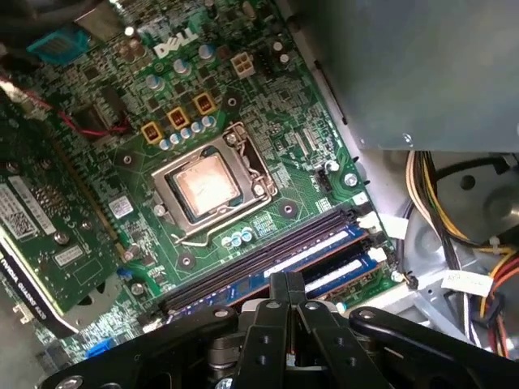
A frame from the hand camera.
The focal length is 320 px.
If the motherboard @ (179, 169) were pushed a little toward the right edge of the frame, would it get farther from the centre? No.
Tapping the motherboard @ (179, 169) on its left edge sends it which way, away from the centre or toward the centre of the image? Toward the centre.
